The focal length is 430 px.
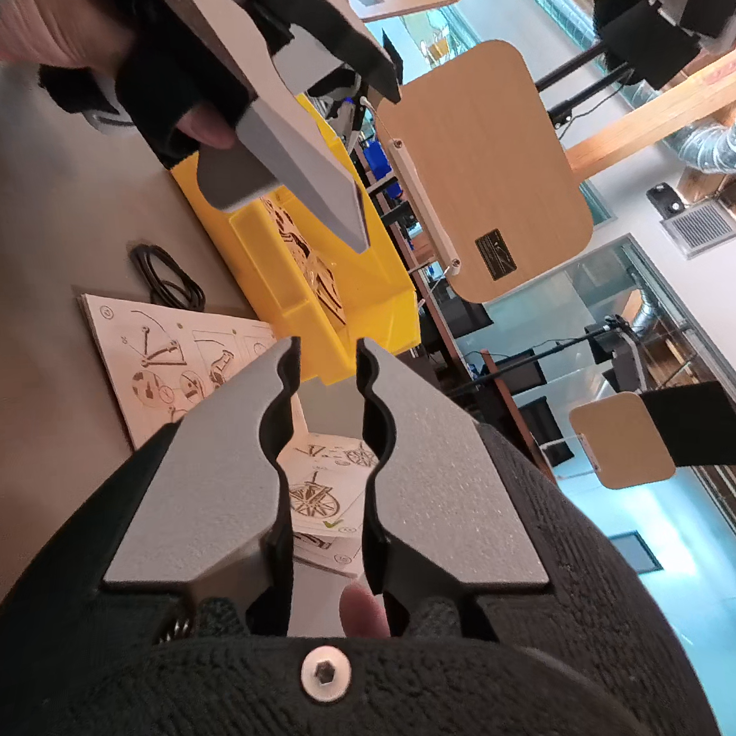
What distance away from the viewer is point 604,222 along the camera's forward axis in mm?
4062

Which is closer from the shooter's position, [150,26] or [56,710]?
[56,710]

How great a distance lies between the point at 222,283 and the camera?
0.30 meters

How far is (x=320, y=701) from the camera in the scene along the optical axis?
4.7 cm

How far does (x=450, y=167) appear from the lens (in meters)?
0.65

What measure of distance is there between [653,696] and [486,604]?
0.066 feet

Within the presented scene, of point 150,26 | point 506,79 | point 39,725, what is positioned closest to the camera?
point 39,725

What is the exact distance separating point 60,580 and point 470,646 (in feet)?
0.19

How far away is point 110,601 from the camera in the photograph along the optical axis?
0.06 meters

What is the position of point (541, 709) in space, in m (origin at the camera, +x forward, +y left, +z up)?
(0.048, -0.019, -0.038)

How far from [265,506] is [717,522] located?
4.25 metres

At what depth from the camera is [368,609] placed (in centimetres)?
11.5

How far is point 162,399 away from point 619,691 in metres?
0.18

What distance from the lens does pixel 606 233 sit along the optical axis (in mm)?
4038

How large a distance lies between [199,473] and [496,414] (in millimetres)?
1838

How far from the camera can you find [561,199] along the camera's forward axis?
67.7cm

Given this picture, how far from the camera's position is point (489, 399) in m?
1.85

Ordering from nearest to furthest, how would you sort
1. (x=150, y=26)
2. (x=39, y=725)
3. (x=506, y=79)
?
(x=39, y=725)
(x=150, y=26)
(x=506, y=79)

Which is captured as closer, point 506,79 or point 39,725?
point 39,725

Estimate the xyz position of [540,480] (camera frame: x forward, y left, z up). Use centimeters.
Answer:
(8.4, -3.2, -2.1)

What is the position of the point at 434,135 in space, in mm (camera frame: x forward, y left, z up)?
(646, -93, 341)

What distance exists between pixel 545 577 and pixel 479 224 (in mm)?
664
